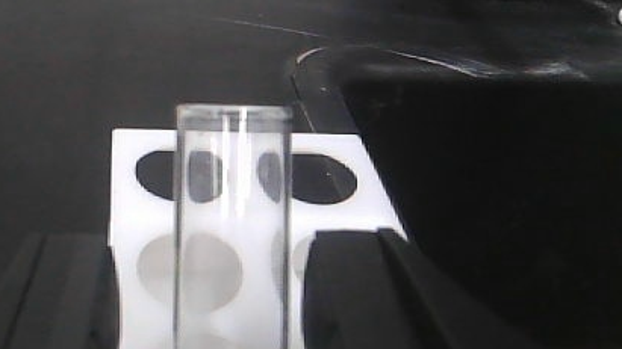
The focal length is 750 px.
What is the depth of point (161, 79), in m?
0.406
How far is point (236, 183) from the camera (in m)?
0.116
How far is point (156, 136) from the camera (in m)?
0.200
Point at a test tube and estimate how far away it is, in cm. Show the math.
Position in the image: (232, 160)
Opposite edges: (175, 287), (287, 288)
Size in the image = sqrt((287 - 175)^2 + (288 - 287)^2) = 112 px
Actual size ≈ 1.8 cm
Depth = focal length * actual size / size in the image = 750 * 1.8 / 112 = 12.1 cm
